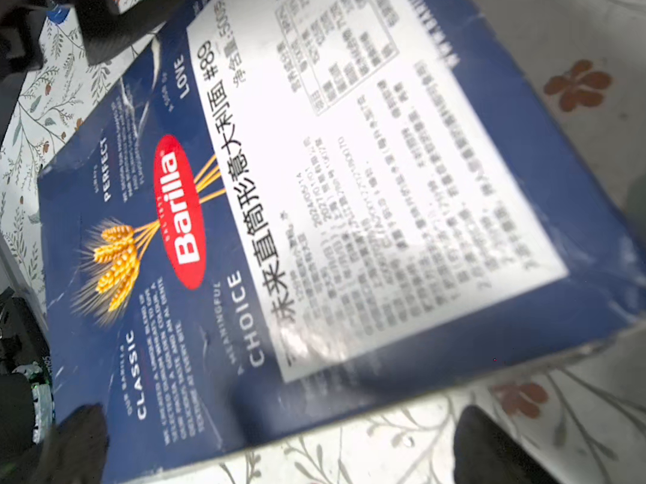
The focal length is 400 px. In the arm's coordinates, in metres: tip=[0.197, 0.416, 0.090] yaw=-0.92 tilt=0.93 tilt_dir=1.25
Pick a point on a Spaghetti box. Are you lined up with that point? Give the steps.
Spaghetti box: at (334, 228)
Spot straight below the gripper: (282, 426)
Gap right in the picture ~ 0.018 m
Gap up in the picture ~ 0.043 m
Picture right, in the arm's axes = (cos(yaw), sin(yaw)) = (cos(-0.92), sin(-0.92)) = (0.606, -0.796)
Picture up, in the arm's axes = (-sin(yaw), cos(yaw)) = (0.796, 0.606)
Move = gap right * picture right + gap up * picture up = 0.018 * (0.606, -0.796) + 0.043 * (0.796, 0.606) = (0.045, 0.012) m
Goal = tip + move = (0.197, 0.416) + (0.045, 0.012) = (0.242, 0.428) m
Distance to move = sqrt(0.045**2 + 0.012**2) = 0.047 m
Lined up (within 0.02 m)? 0.047 >= 0.02, so no
